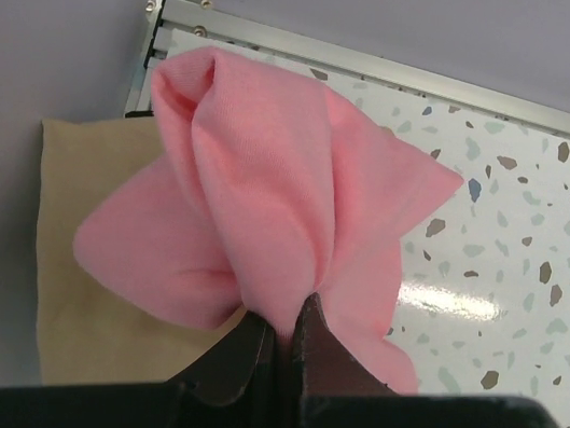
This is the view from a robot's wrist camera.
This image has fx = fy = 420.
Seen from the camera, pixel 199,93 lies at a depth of 12.2 cm.
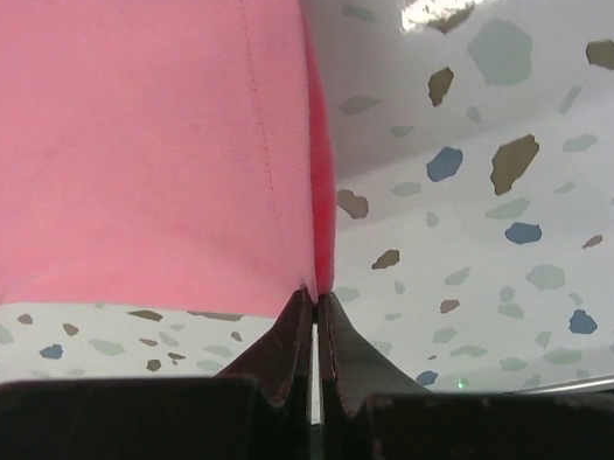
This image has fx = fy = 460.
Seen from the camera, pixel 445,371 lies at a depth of 26.2 cm.
